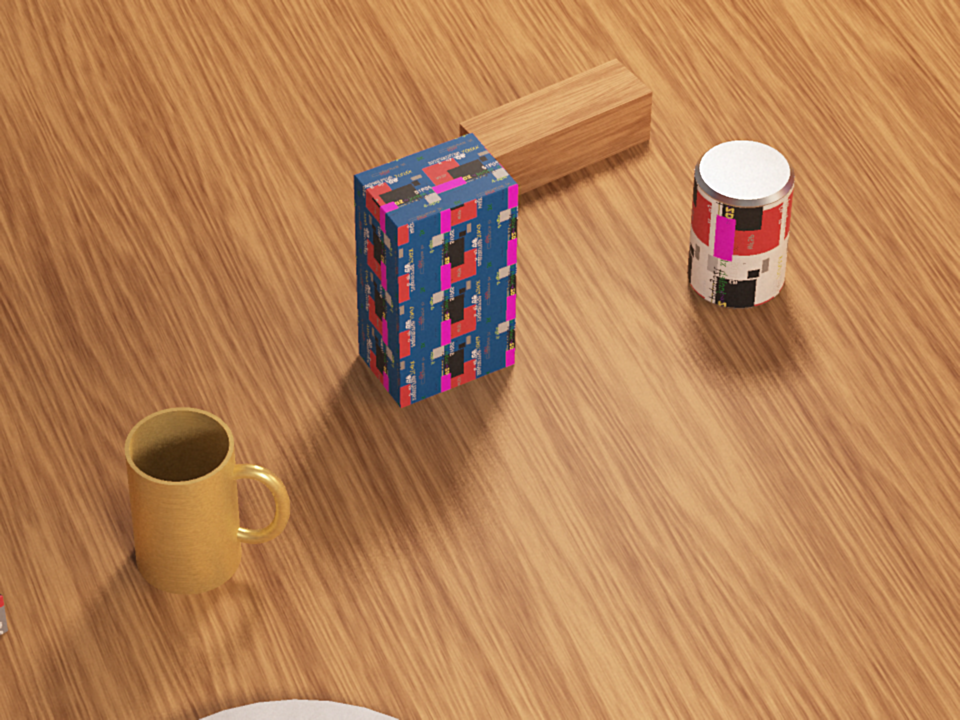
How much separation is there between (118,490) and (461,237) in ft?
0.99

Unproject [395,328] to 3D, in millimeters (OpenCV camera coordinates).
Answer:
(-60, -22, 2216)

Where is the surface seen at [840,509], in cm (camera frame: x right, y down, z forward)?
(25.5, 10.6, 219.5)

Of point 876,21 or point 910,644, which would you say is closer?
point 910,644

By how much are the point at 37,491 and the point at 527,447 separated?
1.152 ft

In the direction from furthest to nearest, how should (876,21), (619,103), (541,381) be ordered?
(876,21), (619,103), (541,381)

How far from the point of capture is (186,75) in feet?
8.34

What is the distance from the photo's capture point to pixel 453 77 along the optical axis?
2543mm

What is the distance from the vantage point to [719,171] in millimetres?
2290

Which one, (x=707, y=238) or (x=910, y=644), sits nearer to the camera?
(x=910, y=644)

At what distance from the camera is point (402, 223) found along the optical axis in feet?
7.04

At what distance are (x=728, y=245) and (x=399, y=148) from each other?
318 mm

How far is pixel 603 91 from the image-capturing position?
2453mm

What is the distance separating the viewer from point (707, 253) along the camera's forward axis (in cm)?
231.4

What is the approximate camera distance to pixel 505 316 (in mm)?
2260

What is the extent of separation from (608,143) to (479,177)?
0.30 m

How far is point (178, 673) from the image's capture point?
2.08 metres
